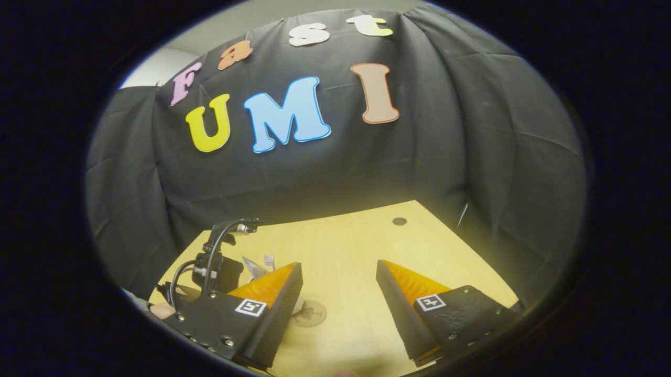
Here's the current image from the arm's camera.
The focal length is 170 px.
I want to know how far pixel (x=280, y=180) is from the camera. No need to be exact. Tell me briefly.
The camera is 71 cm from pixel (x=280, y=180).

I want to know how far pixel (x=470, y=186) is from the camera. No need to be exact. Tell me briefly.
The camera is 52 cm from pixel (x=470, y=186).

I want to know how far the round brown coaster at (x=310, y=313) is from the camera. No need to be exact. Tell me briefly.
The camera is 27 cm from the round brown coaster at (x=310, y=313).

